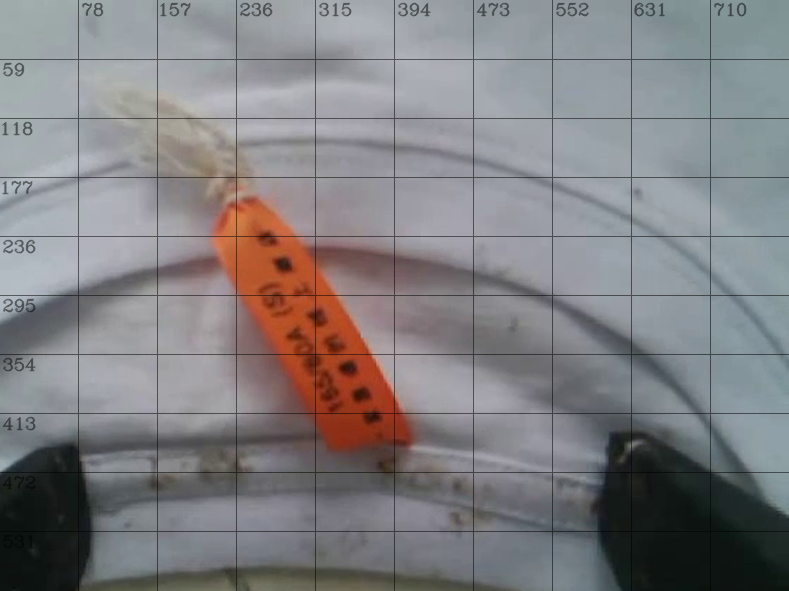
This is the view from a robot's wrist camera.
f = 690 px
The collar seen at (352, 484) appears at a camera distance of 0.117 m.
